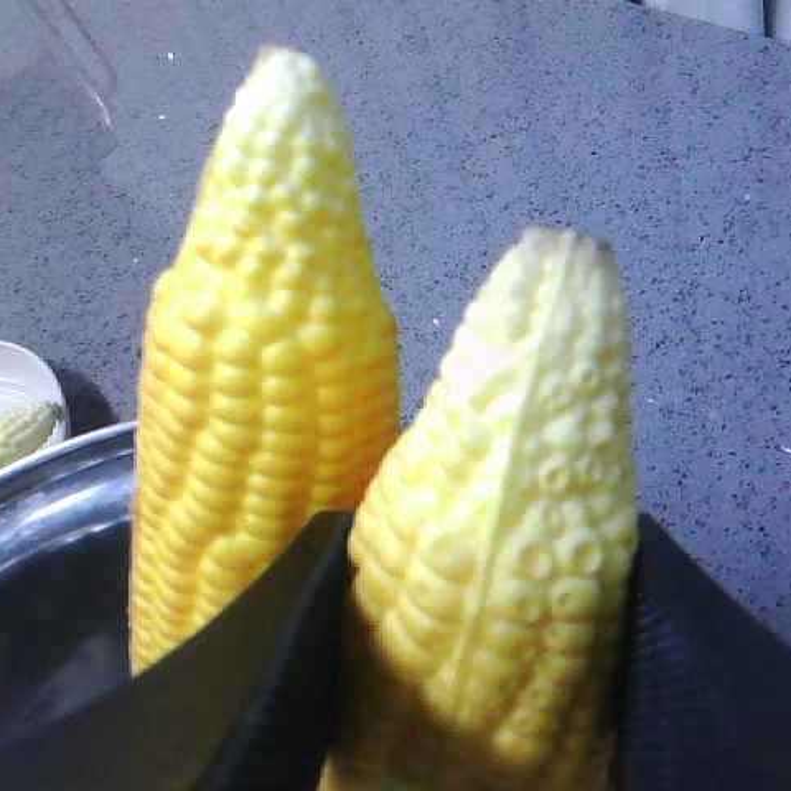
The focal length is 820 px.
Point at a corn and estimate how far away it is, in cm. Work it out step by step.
Pixel: (267, 386)
Endpoints: (144, 356), (397, 370)
Size in pixels = √((397 − 144)² + (370 − 356)²) = 253 px
True size ≈ 3.7 cm
Depth = focal length × true size / size in pixels = 820 × 3.7 / 253 = 12.0 cm
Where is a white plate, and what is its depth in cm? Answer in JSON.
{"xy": [0, 374], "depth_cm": 40.9}
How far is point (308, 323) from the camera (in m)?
0.114
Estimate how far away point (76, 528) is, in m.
0.206
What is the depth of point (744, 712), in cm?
7.1
